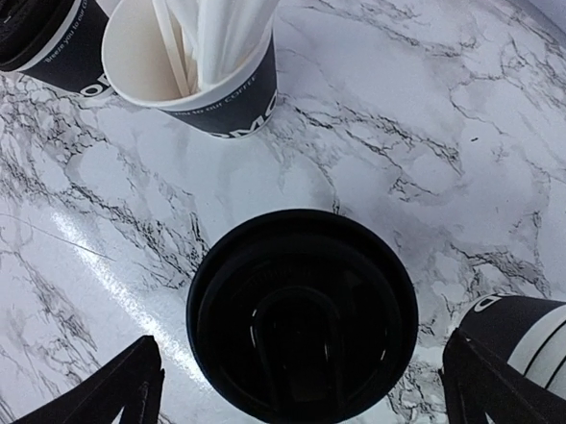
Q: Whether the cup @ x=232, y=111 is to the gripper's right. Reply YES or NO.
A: NO.
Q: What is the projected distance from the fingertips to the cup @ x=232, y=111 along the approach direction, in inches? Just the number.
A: 4.3
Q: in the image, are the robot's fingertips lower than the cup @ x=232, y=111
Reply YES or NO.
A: YES.
